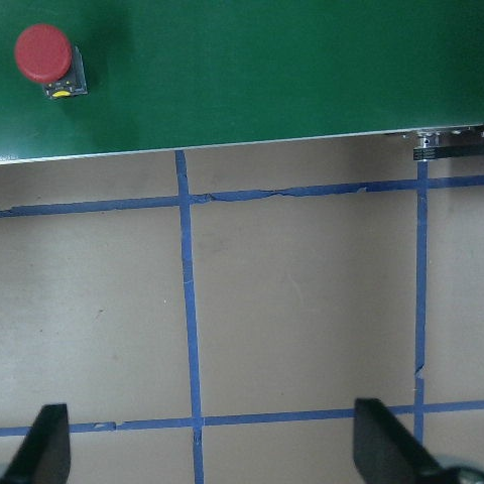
Under 20 cm from my fingertips to the red button? True or false? false
